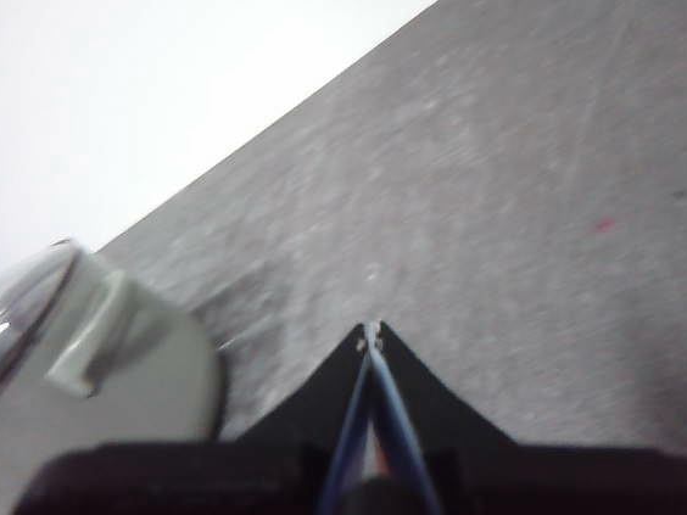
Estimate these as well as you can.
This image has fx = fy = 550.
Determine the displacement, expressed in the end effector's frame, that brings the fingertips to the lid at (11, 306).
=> Left: 281 mm, then down: 138 mm, then forward: 266 mm.
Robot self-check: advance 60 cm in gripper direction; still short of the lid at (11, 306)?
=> No.
